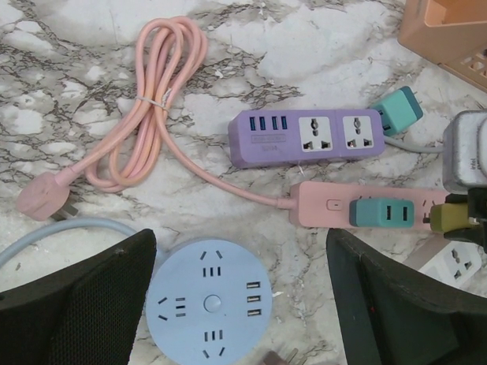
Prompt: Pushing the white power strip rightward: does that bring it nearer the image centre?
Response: no

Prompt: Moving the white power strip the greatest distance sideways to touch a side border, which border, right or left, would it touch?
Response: left

